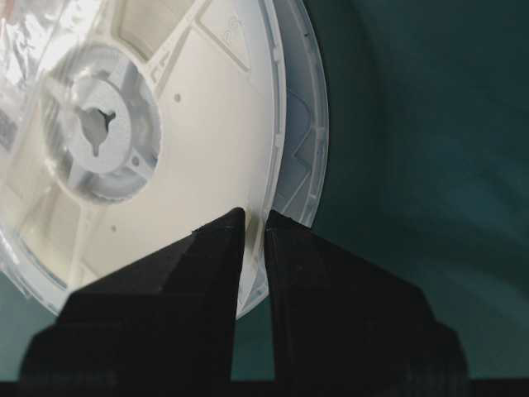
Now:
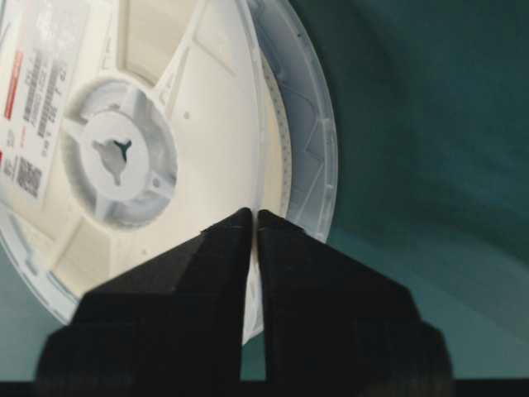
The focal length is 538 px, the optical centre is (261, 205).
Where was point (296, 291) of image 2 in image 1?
on the gripper
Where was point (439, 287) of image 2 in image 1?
out of view
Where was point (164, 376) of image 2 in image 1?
on the gripper
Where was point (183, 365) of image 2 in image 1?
on the gripper
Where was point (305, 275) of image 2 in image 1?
on the gripper
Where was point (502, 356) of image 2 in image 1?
out of view
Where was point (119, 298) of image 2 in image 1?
on the gripper
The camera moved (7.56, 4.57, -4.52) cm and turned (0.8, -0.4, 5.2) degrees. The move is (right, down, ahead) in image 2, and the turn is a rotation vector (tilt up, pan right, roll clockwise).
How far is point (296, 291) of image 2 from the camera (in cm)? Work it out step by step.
Match in image 1: it moves with the camera, so can't triangulate
Estimated depth ≈ 8.8 cm
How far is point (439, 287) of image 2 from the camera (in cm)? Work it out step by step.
Match in image 1: out of view, so can't triangulate
Estimated depth ≈ 16.7 cm
